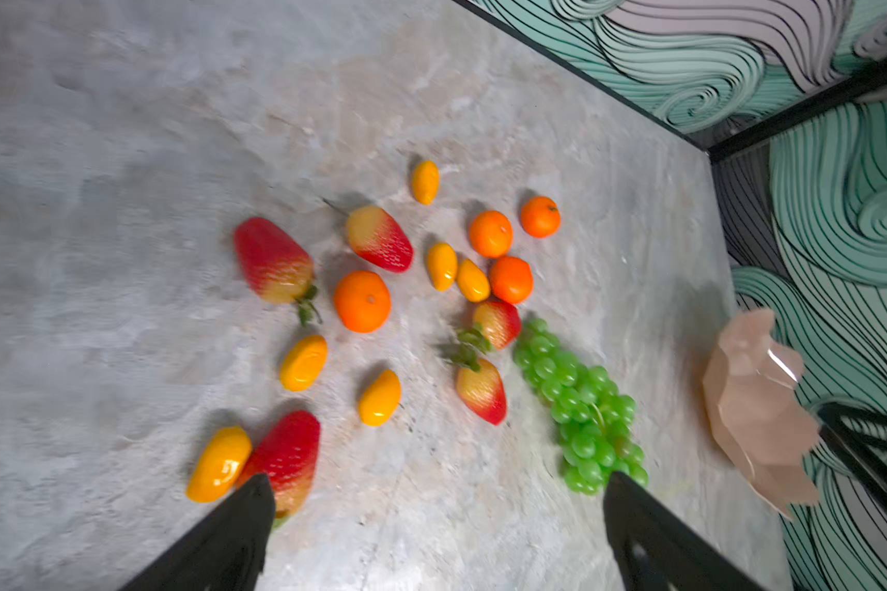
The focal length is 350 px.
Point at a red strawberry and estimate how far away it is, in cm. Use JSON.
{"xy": [376, 236], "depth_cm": 26.2}
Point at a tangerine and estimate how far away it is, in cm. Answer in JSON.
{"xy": [362, 301], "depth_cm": 24.6}
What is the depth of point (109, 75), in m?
0.22
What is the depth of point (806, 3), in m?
0.44
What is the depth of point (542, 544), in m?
0.32
